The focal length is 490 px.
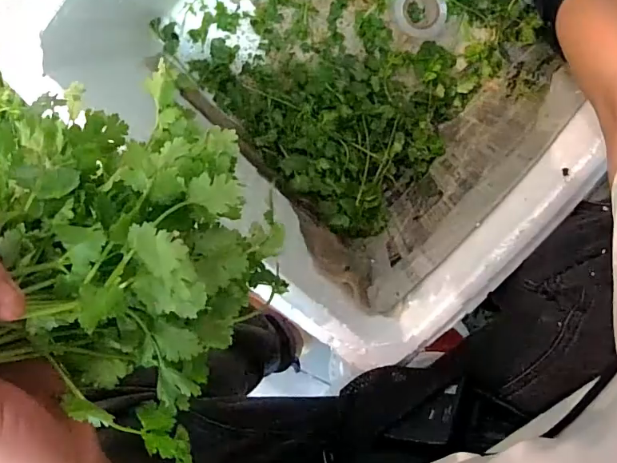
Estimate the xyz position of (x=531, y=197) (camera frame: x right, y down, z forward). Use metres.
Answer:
(0.189, -0.025, 0.386)

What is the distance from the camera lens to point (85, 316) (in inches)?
6.62

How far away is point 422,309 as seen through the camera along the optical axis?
41.8 centimetres

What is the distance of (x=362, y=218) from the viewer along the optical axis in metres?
0.60

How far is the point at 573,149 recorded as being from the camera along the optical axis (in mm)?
369

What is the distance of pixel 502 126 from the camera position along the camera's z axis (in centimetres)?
49.9

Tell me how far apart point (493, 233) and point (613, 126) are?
0.531ft

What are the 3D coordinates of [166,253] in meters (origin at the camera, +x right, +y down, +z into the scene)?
(-0.056, 0.010, 0.190)

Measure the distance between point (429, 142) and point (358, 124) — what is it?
0.10m

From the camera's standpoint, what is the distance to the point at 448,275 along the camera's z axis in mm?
419

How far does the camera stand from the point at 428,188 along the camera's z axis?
1.840 feet

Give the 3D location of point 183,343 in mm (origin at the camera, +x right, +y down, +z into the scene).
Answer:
(-59, 54, 225)

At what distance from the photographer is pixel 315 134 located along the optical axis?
1.922ft

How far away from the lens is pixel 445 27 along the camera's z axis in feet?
1.86
